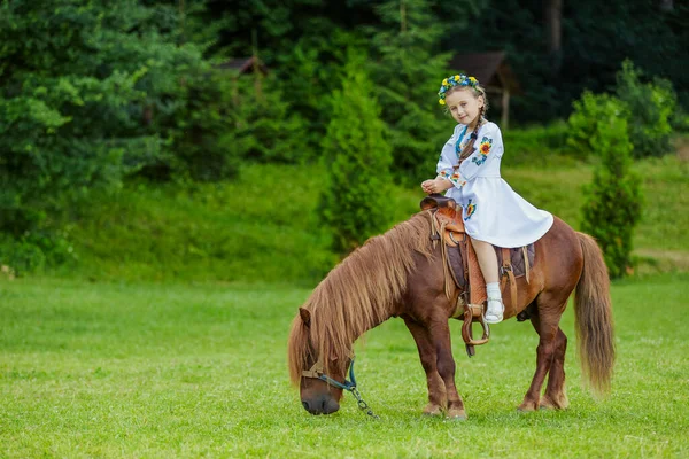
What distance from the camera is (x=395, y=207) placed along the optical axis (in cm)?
2031

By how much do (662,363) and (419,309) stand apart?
414 centimetres

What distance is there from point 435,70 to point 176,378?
21.8 m

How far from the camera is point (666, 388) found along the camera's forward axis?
7383 mm

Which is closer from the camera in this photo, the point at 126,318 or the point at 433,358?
the point at 433,358

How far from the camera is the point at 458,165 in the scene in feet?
20.4

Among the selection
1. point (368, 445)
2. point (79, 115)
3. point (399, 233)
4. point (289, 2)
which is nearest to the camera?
point (368, 445)

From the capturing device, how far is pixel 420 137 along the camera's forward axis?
1145 inches

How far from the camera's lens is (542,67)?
36.5 metres

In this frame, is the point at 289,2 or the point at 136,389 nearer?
the point at 136,389

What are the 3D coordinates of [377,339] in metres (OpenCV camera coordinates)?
(0.52, 1.74, 14.26)

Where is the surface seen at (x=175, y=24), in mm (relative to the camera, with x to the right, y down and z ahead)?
(-5170, -6257, 27391)

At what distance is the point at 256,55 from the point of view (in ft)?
109

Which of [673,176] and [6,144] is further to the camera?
[673,176]

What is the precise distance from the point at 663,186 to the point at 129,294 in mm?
17217

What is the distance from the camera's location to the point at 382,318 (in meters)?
6.00

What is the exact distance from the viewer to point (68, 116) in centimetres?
1972

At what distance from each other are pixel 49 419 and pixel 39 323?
874 centimetres

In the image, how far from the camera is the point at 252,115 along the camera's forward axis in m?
30.2

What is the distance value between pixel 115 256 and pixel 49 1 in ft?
20.2

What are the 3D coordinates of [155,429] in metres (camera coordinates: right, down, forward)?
(-1.22, 1.29, 5.79)

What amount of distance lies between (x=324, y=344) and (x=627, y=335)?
827cm

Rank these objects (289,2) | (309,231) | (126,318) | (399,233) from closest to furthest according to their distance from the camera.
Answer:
(399,233) → (126,318) → (309,231) → (289,2)
